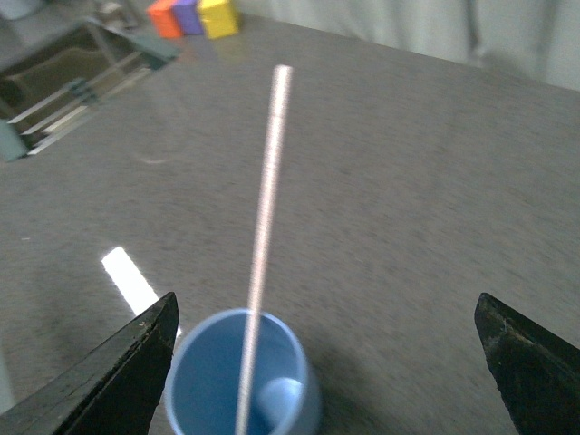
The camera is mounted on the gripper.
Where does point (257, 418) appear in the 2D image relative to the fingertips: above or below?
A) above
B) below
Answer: B
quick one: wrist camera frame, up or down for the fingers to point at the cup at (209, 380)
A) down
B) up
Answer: A
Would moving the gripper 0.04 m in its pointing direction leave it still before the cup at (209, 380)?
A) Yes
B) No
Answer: A
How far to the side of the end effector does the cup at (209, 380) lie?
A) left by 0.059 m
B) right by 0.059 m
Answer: A
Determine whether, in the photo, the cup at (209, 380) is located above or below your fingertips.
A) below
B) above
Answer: A
